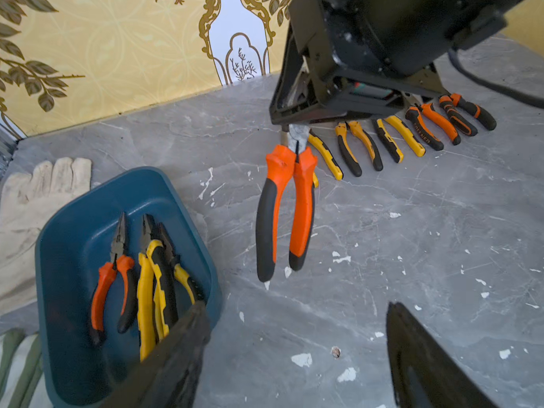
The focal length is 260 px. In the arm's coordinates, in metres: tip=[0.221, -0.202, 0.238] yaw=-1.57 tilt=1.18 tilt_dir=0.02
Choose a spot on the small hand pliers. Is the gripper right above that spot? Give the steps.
Small hand pliers: pixel (121, 264)
Spot straight below the gripper: (304, 376)
Gap right in the picture ≈ -0.232 m
Gap up in the picture ≈ 0.108 m
Picture right, in the arm's axes = (cos(yaw), sin(yaw)) = (cos(-1.57), sin(-1.57)) = (0.001, -1.000)
Picture up, in the arm's axes = (-sin(yaw), cos(yaw)) = (1.000, 0.001)
Move = gap right * picture right + gap up * picture up = -0.232 * (0.001, -1.000) + 0.108 * (1.000, 0.001) = (0.108, 0.232) m
Goal = tip + move = (0.221, -0.202) + (0.108, 0.232) = (0.329, 0.030) m
Length of the move = sqrt(0.108^2 + 0.232^2) = 0.256 m
Lined up (within 0.02 m)? 0.256 >= 0.02, so no
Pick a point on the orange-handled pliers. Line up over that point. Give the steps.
Orange-handled pliers: pixel (291, 161)
Spot straight below the gripper: (304, 376)
Gap right in the picture ≈ -0.003 m
Gap up in the picture ≈ 0.101 m
Picture right, in the arm's axes = (cos(yaw), sin(yaw)) = (cos(-1.57), sin(-1.57)) = (0.001, -1.000)
Picture up, in the arm's axes = (-sin(yaw), cos(yaw)) = (1.000, 0.001)
Move = gap right * picture right + gap up * picture up = -0.003 * (0.001, -1.000) + 0.101 * (1.000, 0.001) = (0.101, 0.003) m
Goal = tip + move = (0.221, -0.202) + (0.101, 0.003) = (0.322, -0.199) m
Length of the move = sqrt(0.101^2 + 0.003^2) = 0.101 m
Lined up before moving (within 0.02 m)? 0.101 >= 0.02, so no
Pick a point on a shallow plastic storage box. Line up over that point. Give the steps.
Shallow plastic storage box: pixel (84, 372)
Spot straight below the gripper: (304, 376)
Gap right in the picture ≈ -0.221 m
Gap up in the picture ≈ 0.001 m
Picture right, in the arm's axes = (cos(yaw), sin(yaw)) = (cos(-1.57), sin(-1.57)) = (0.001, -1.000)
Picture up, in the arm's axes = (-sin(yaw), cos(yaw)) = (1.000, 0.001)
Move = gap right * picture right + gap up * picture up = -0.221 * (0.001, -1.000) + 0.001 * (1.000, 0.001) = (0.001, 0.221) m
Goal = tip + move = (0.221, -0.202) + (0.001, 0.221) = (0.222, 0.019) m
Length of the move = sqrt(0.001^2 + 0.221^2) = 0.221 m
Lined up before moving (within 0.02 m)? 0.221 >= 0.02, so no
